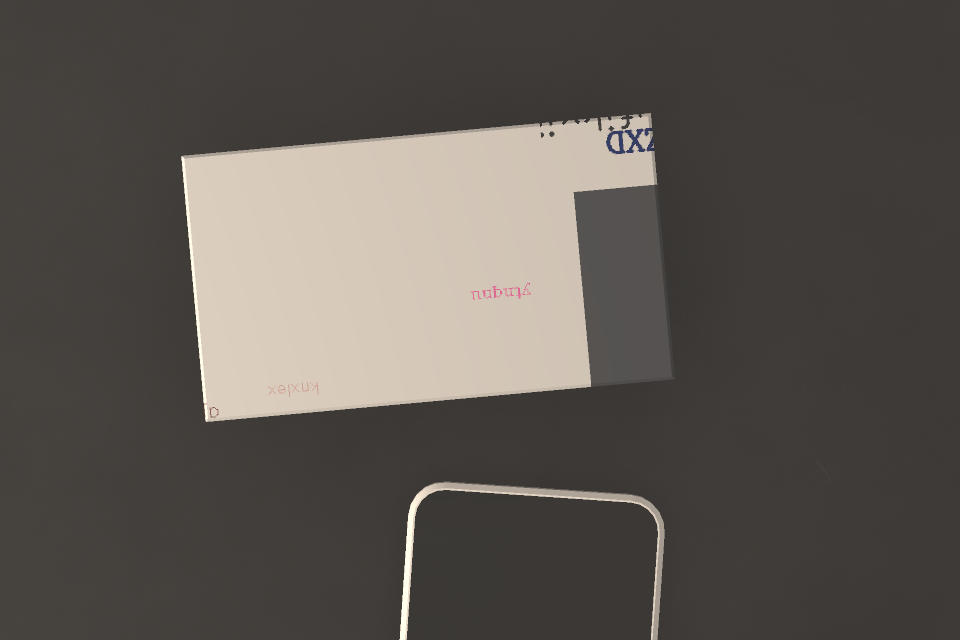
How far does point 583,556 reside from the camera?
704 millimetres

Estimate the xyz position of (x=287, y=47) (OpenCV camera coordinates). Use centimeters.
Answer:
(-5.5, -7.8, 71.2)

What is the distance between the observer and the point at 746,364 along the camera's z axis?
0.712 metres

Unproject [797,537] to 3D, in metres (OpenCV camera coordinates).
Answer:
(0.091, 0.062, 0.712)

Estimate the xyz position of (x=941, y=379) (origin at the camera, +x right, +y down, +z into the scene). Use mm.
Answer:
(132, 17, 712)

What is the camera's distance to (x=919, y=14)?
28.04 inches

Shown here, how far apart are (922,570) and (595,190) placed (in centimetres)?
16.3

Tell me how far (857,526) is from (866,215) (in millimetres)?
89

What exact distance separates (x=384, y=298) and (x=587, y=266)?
0.171 feet

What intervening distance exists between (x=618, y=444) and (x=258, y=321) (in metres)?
0.129

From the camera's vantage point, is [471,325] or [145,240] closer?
[471,325]

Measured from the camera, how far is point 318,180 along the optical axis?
0.633 meters

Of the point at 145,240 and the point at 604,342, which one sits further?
the point at 145,240

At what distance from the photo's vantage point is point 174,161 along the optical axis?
71.2 cm

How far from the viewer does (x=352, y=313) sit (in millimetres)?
633

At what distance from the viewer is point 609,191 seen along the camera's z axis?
24.93 inches

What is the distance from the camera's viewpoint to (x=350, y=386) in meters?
0.633

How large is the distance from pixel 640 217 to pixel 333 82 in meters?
0.122

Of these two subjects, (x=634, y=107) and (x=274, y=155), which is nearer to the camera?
(x=274, y=155)

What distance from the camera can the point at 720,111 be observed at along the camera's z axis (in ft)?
2.337

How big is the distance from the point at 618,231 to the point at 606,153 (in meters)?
0.020
